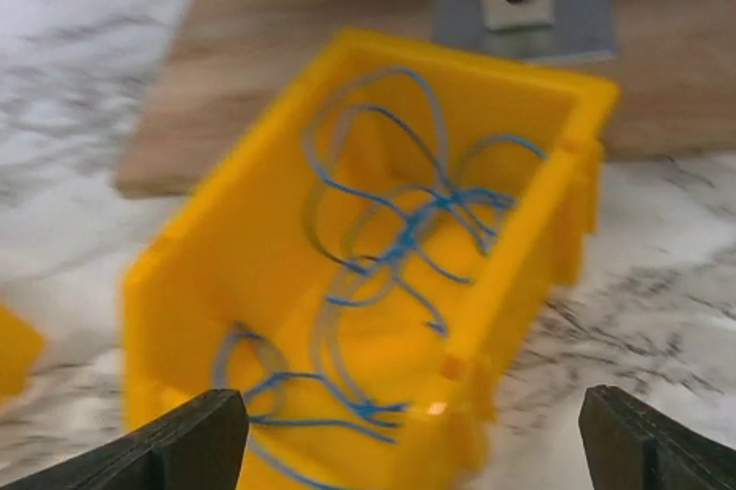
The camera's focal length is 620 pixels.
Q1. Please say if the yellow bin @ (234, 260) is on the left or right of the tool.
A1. Left.

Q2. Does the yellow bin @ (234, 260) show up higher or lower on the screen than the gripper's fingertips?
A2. Higher.

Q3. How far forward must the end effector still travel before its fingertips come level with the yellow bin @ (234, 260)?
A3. 8.9 cm.

